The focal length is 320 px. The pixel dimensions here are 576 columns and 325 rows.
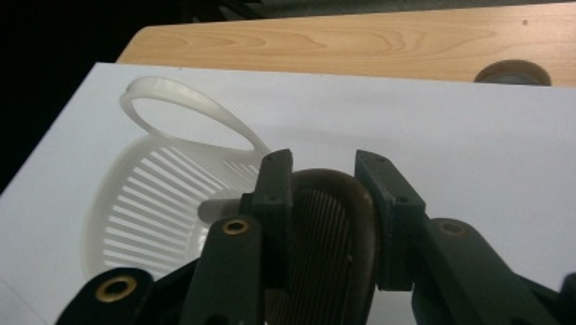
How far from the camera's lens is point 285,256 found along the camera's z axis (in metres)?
0.078

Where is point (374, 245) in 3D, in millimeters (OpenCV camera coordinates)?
(21, 20, 78)

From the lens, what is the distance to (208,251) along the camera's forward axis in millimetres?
65

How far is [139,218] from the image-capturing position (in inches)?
8.71

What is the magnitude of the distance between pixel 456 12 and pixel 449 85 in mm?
103

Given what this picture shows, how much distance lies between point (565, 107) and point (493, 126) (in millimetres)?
41

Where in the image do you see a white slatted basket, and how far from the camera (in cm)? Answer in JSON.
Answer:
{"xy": [141, 207], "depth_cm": 22.2}

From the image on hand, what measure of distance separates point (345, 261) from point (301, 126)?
20.4cm

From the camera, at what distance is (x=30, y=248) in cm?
35.8

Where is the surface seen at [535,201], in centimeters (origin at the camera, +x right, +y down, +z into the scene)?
(14.3, 2.2, 18.0)

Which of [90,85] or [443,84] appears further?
[90,85]

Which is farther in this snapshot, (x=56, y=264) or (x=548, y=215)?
(x=56, y=264)

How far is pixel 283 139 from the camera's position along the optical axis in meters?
0.279

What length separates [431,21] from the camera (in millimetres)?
296

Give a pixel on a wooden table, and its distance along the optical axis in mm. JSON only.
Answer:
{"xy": [314, 37], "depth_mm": 354}

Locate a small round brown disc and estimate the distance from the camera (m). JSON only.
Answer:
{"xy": [513, 69], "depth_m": 0.242}

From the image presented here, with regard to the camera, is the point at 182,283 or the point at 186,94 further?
the point at 186,94

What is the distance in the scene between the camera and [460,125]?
219 millimetres

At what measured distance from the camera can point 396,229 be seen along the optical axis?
0.077 metres

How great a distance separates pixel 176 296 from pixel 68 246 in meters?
0.341
